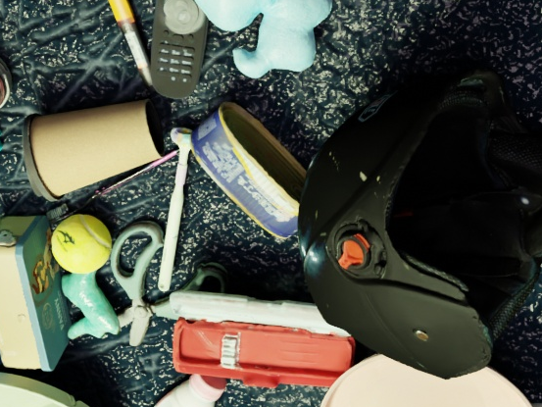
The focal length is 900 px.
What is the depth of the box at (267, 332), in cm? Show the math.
Edge pixels: (160, 315), (352, 338)
Real size across the line of sight ≈ 20.9 cm
Apparent size = √((352 - 160)² + (338 - 315)²) = 193 px
Distance from the camera = focal length · real size / apparent size = 900 · 20.9 / 193 = 97.5 cm
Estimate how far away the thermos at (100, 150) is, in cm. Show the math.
Edge pixels: (24, 159), (161, 139)
Real size across the line of sight ≈ 14.1 cm
Apparent size = √((161 - 24)² + (159 - 139)²) = 138 px
Distance from the camera = focal length · real size / apparent size = 900 · 14.1 / 138 = 92.0 cm
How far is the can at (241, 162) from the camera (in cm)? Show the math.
Edge pixels: (196, 128), (296, 229)
Real size across the line of sight ≈ 14.1 cm
Apparent size = √((296 - 196)² + (229 - 128)²) = 142 px
Distance from the camera = focal length · real size / apparent size = 900 · 14.1 / 142 = 89.4 cm
